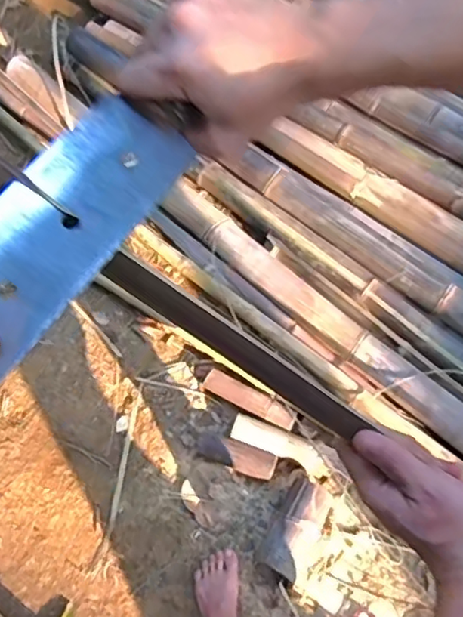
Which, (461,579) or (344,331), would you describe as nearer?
(461,579)

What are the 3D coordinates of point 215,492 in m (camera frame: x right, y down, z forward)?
(-0.040, 0.439, 1.406)

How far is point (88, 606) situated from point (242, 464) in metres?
0.466

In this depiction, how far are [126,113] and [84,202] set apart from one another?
0.221 ft

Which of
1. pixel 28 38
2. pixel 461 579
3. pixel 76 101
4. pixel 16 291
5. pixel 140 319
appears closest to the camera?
pixel 16 291

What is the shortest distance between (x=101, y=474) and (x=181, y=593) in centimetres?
32.3

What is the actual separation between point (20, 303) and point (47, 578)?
118.9 centimetres

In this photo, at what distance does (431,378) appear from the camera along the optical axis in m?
1.521

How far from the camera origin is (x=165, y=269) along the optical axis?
1.675m

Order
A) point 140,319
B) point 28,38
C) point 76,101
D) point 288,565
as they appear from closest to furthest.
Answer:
1. point 288,565
2. point 140,319
3. point 76,101
4. point 28,38

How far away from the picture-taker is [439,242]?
1.736 m

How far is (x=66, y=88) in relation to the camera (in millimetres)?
1949

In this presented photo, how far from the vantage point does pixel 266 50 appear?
1.121 ft

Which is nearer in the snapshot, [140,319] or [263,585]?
[263,585]

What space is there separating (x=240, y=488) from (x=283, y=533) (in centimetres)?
16.5

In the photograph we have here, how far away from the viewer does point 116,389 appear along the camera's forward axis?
149.6 cm

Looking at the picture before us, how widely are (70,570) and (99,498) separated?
168 mm

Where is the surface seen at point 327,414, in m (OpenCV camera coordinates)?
(0.064, 0.073, 0.409)

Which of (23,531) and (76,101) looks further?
(76,101)

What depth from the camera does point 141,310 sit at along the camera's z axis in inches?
63.77

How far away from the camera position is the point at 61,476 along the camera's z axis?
1.383 metres

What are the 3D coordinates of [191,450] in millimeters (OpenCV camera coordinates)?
(-101, 351, 1449)

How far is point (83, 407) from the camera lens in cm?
147.0
